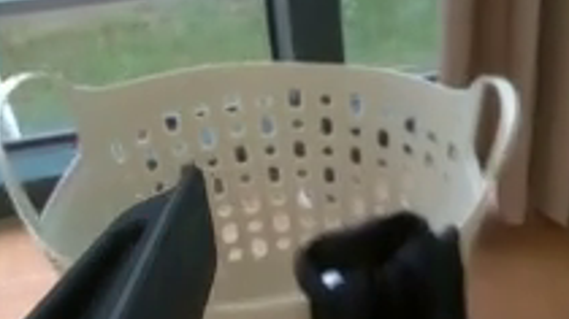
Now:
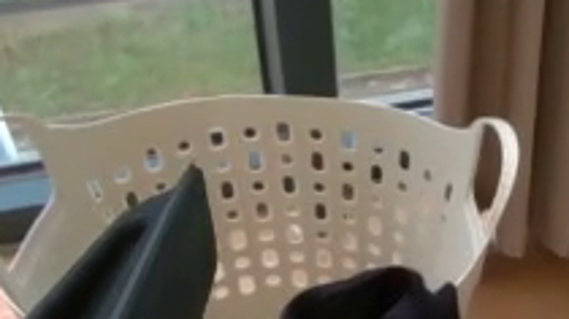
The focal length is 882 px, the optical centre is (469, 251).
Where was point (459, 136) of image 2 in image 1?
[461, 97]
